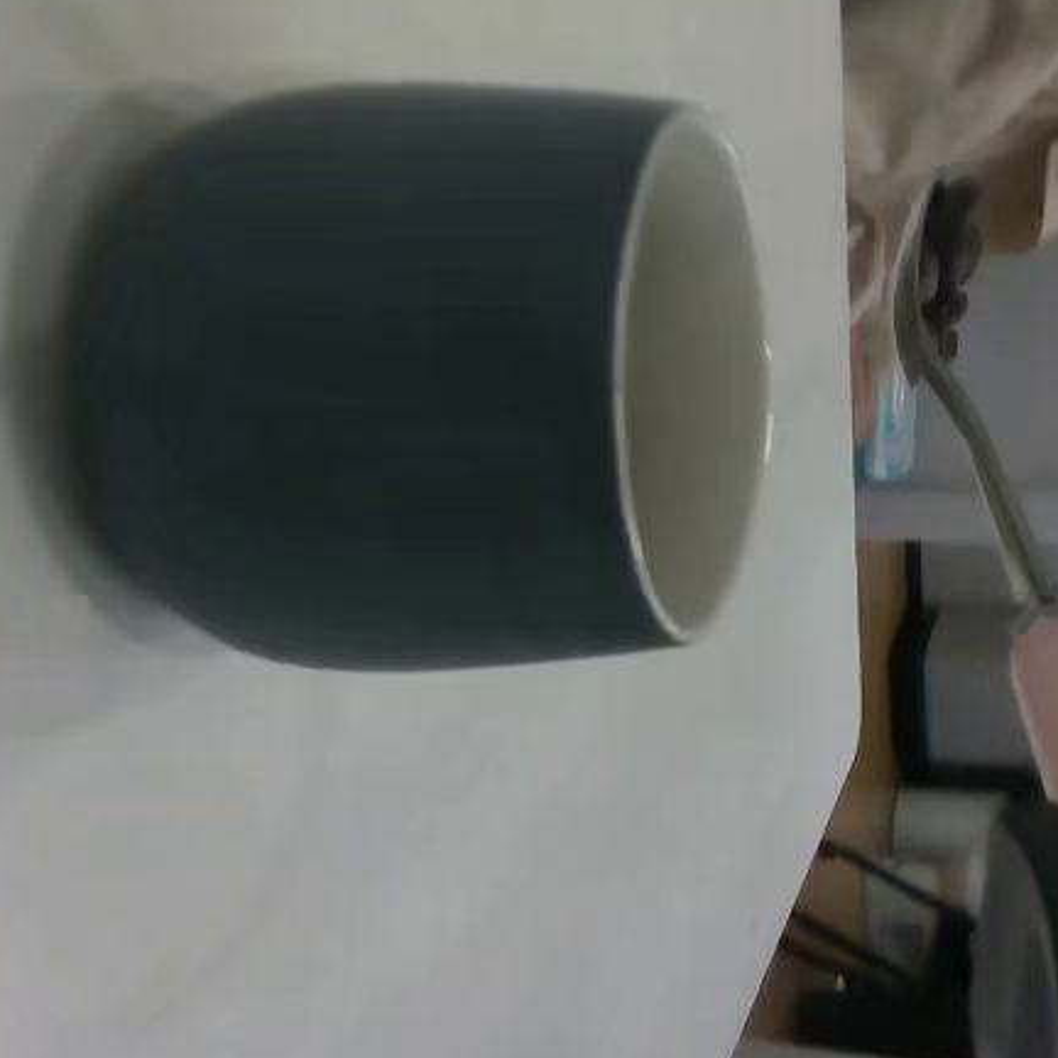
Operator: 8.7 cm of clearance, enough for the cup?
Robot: no
